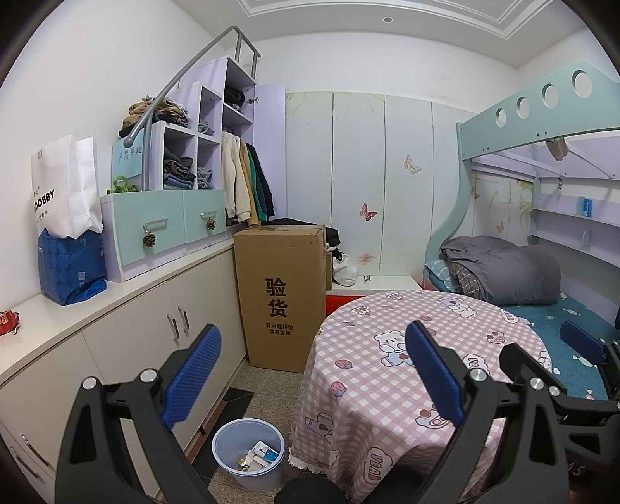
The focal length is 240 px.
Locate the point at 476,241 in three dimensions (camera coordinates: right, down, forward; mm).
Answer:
(1240, -132, 1484)

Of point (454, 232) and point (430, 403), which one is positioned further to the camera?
point (454, 232)

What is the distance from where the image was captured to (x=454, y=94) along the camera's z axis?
138.1cm

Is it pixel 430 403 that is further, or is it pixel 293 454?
pixel 293 454

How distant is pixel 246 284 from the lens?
47.74 inches

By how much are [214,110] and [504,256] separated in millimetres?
1995

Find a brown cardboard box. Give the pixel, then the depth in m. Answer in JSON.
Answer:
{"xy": [282, 295], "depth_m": 1.203}

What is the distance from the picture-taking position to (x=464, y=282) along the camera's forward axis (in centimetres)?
118.4

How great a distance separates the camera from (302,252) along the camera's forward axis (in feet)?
3.705

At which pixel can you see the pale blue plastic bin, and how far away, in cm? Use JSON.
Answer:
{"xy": [247, 450], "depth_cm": 70.0}

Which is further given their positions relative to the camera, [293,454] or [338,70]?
[338,70]

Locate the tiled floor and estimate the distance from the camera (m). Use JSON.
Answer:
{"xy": [271, 384], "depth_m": 1.205}

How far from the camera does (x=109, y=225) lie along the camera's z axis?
1.821 feet

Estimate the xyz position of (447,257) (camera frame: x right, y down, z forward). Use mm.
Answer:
(1026, -10, 1605)

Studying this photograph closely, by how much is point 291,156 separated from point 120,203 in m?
1.359

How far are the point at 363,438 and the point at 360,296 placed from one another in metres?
1.307

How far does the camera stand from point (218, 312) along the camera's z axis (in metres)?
1.064

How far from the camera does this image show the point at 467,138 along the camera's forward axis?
1.328 m

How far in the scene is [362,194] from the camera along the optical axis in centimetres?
171.0

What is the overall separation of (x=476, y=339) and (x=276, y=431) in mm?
672
